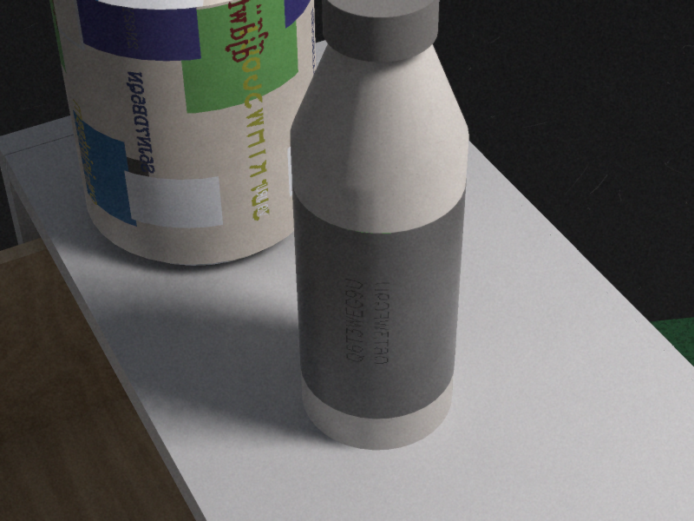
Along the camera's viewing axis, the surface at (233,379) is 45 cm out.
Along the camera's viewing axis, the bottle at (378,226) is 36 cm out.
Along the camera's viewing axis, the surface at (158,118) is 44 cm out.
